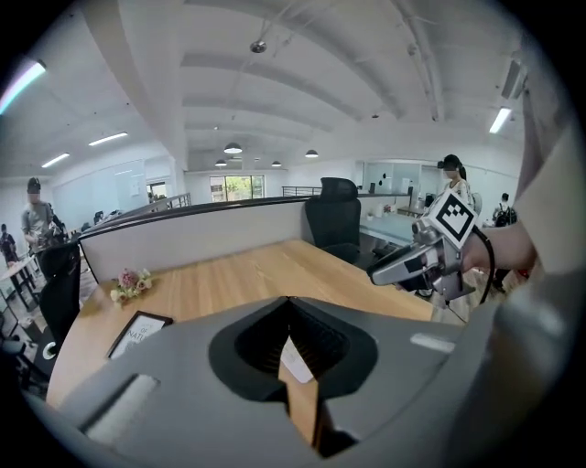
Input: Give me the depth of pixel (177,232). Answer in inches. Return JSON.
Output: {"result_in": 21.2}
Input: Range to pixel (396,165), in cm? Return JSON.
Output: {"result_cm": 410.3}
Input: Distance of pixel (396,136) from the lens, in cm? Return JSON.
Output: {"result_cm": 328.6}
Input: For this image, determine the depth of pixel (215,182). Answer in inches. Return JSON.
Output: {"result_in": 205.9}
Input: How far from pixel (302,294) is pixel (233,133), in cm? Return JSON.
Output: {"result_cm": 598.5}
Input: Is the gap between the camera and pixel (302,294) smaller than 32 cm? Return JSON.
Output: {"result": false}
